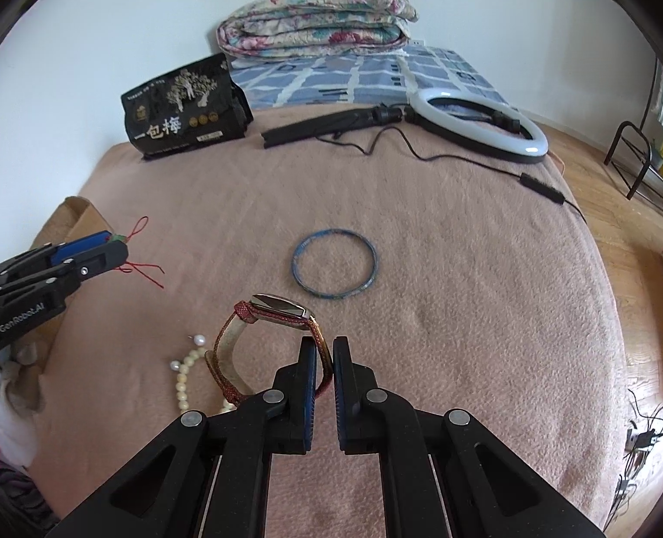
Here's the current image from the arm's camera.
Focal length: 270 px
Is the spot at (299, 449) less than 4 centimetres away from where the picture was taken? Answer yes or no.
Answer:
no
